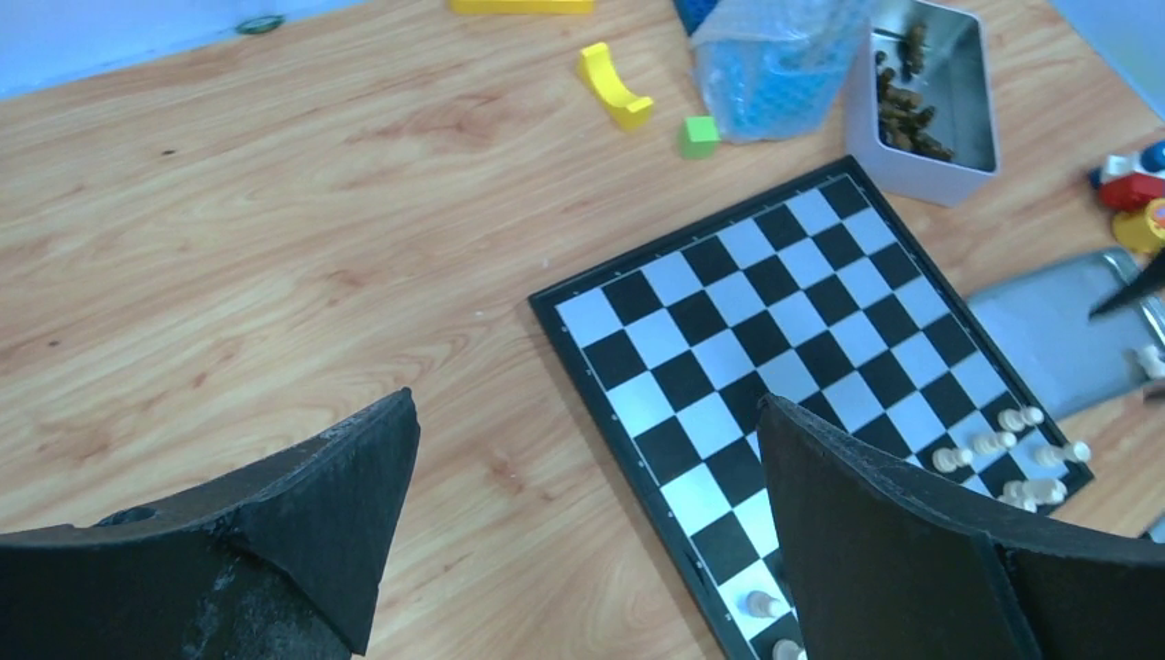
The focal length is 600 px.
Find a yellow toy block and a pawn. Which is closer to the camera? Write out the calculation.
Yellow toy block: pixel (628, 106), depth ≈ 49.3 cm
Pawn: pixel (1073, 453), depth ≈ 42.3 cm
Depths: 42.3 < 49.3
Closer: pawn
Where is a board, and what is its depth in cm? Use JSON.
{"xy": [790, 301], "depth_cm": 45.4}
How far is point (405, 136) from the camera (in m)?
0.476
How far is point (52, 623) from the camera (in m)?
0.051
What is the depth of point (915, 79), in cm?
59.3
